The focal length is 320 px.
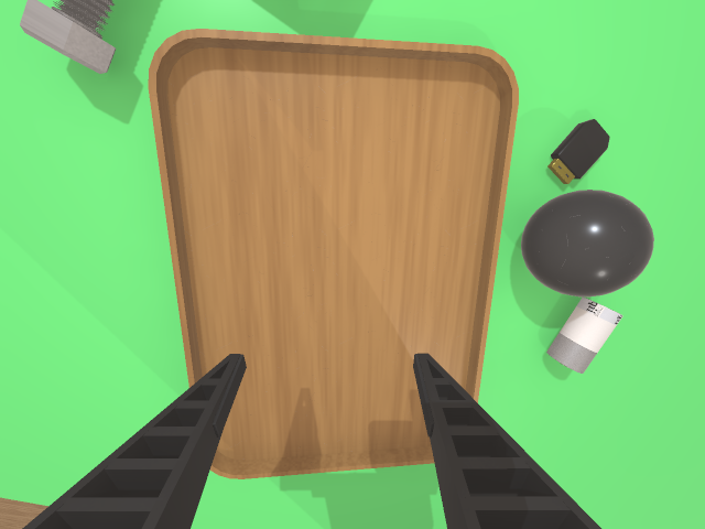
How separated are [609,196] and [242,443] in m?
0.29

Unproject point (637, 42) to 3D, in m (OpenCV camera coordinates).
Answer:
(0.178, -0.139, 0.198)

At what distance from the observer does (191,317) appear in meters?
0.20

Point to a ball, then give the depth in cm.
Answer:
(587, 243), 16.6 cm

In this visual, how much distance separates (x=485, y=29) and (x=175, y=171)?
0.20m

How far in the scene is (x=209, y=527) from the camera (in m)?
0.26

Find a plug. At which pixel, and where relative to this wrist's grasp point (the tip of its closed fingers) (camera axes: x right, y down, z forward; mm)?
(578,151), offset (155, -112, 71)

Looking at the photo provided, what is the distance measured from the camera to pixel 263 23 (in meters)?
0.17

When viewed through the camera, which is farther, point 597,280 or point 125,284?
point 125,284

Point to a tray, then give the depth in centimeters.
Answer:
(331, 231), 20.5 centimeters

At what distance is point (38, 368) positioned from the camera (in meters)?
0.21

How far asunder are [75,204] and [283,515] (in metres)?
0.28

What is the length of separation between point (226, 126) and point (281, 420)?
205mm

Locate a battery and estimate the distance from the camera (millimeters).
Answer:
[584,335], 224 millimeters

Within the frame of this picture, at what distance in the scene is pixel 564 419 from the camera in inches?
10.67

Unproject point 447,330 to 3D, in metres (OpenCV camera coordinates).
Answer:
(0.070, 0.048, 0.233)

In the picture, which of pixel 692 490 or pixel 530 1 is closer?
pixel 530 1

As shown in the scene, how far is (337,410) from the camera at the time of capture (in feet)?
0.79

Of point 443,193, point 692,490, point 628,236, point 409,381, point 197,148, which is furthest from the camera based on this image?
point 692,490

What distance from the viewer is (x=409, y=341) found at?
9.13 inches

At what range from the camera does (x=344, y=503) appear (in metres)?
0.27
